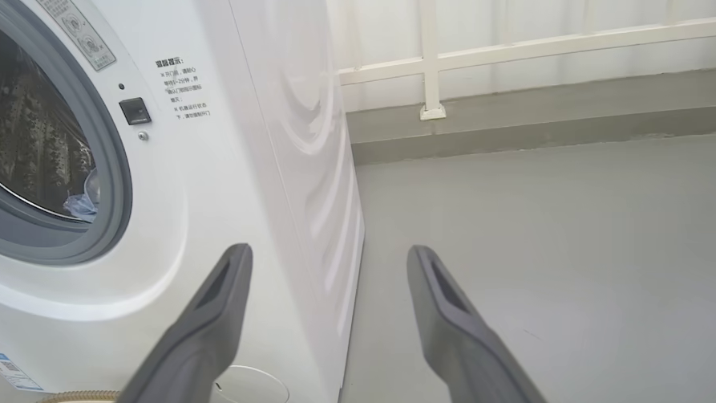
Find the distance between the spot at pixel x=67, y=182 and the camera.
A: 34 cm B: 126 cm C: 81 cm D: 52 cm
D
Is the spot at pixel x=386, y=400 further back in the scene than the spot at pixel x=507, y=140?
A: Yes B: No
B
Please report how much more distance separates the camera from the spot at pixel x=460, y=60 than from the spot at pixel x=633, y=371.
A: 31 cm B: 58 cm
B
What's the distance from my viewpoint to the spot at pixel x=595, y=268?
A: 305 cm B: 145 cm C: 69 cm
C
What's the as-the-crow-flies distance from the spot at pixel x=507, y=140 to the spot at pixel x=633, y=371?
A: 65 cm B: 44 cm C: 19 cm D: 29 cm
A
